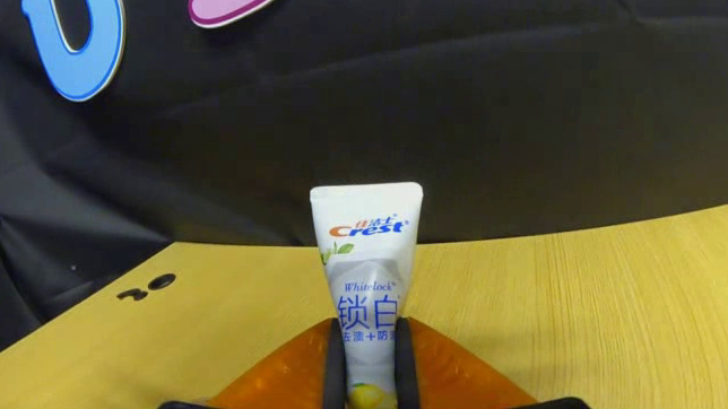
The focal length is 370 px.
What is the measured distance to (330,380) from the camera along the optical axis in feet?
0.323

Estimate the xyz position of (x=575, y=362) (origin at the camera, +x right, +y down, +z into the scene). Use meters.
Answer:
(0.142, 0.128, 0.197)

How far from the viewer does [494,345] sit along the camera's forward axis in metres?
0.246

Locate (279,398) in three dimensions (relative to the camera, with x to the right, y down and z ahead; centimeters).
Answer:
(-2.3, 6.2, 8.7)

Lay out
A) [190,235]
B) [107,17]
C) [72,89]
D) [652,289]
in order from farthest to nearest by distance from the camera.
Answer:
[190,235] → [72,89] → [107,17] → [652,289]

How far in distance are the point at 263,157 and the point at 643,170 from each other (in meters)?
0.404

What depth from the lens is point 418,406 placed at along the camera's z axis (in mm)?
82

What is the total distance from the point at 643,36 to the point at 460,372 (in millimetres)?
298

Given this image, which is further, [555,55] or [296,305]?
[296,305]

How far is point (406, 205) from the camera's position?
15.8 cm

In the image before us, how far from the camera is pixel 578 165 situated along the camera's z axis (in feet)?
0.961

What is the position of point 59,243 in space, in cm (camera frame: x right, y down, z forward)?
(-72.7, 13.8, 64.2)

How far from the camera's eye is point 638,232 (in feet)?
0.959

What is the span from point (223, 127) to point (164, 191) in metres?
0.234

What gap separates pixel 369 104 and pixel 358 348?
0.817 ft

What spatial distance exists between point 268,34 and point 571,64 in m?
0.265

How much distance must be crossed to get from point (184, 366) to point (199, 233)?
0.339 metres

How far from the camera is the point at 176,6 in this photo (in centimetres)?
28.2

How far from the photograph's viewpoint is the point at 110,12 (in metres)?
0.302

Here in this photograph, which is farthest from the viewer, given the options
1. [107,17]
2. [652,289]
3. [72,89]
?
[72,89]

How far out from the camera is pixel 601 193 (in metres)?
0.305

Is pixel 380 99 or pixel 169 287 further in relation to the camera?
pixel 169 287

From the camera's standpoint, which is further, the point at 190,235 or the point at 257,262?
the point at 190,235
